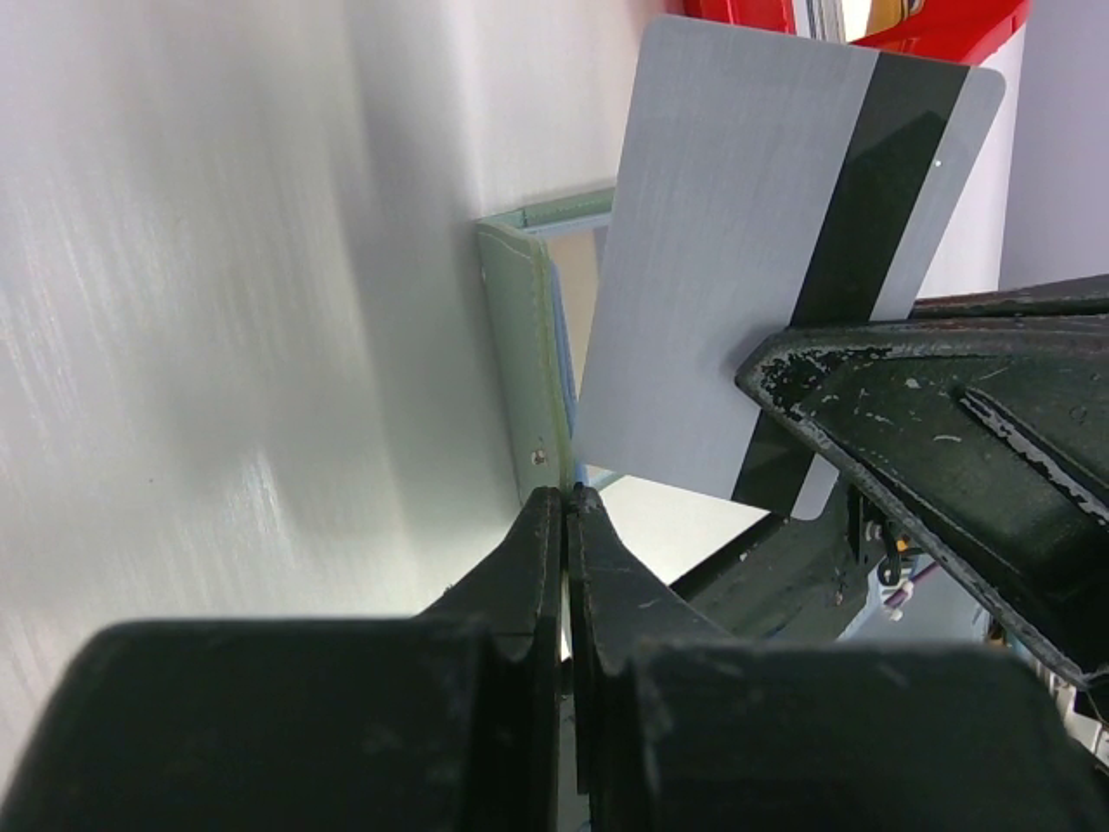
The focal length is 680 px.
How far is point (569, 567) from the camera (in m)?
0.098
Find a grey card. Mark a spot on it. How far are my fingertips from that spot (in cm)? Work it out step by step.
Where the fingertips would meet: at (567, 504), depth ≈ 14.9 cm
Grey card: at (728, 243), depth ≈ 11.5 cm
Ahead = object depth - fingertip depth = 11.5 - 14.9 = -3.4 cm
Right of the fingertips ≈ 2.7 cm
Down from the fingertips ≈ -4.9 cm
Distance = sqrt(ahead^2 + right^2 + down^2) = sqrt((-3.4)^2 + 2.7^2 + (-4.9)^2) = 6.5 cm
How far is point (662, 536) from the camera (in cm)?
29.4
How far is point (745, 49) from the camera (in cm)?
10.1
